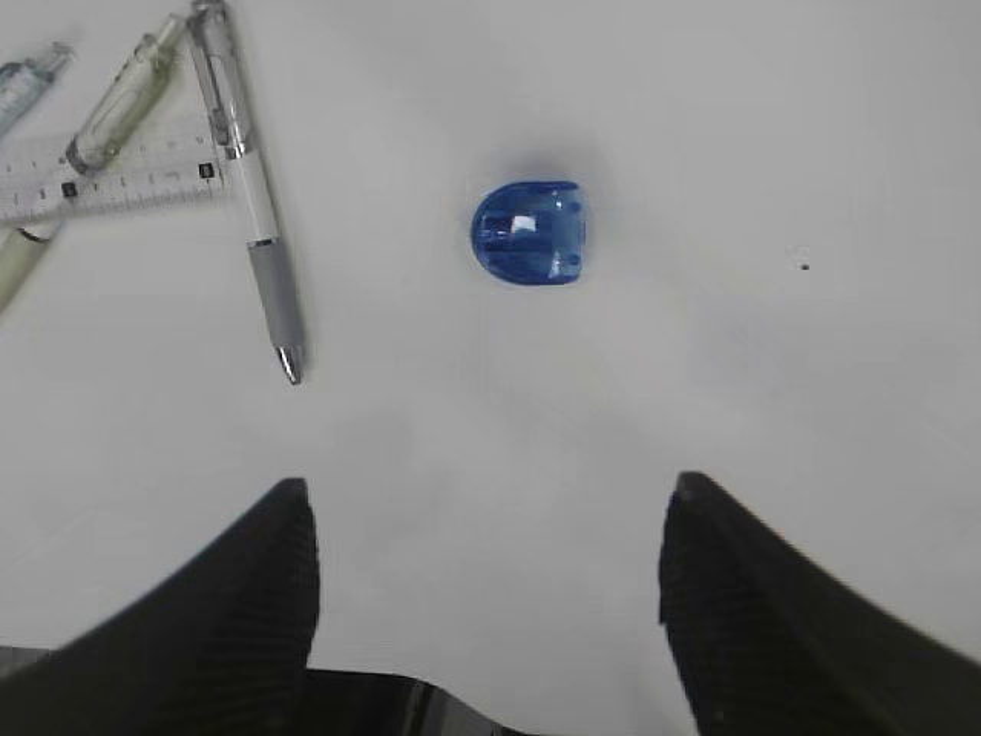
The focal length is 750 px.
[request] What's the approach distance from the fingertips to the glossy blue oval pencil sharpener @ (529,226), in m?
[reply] 0.152 metres
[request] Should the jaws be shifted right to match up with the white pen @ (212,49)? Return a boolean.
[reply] false
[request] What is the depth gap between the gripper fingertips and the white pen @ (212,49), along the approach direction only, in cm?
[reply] 18.1 centimetres
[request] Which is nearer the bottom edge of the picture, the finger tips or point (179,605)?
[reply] point (179,605)
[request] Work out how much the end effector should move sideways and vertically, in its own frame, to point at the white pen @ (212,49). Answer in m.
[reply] 0.090 metres to the left / 0.056 metres up
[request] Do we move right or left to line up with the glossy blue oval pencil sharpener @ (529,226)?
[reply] right
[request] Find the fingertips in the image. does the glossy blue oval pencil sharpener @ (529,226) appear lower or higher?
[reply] higher
